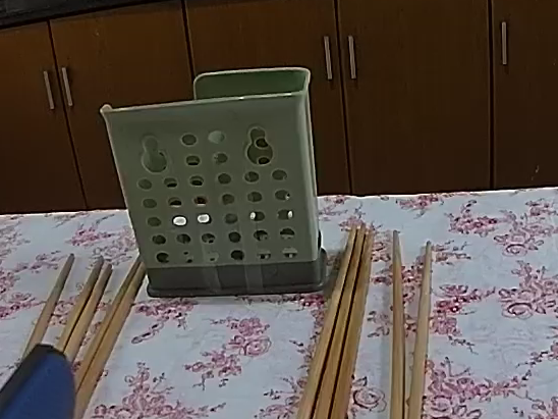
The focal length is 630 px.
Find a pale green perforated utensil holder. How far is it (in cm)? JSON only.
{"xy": [218, 171], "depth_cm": 39.3}
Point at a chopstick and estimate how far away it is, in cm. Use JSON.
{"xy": [422, 323], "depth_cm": 37.8}
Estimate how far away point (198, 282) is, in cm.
43.1
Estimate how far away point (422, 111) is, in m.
1.58
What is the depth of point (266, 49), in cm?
152.5
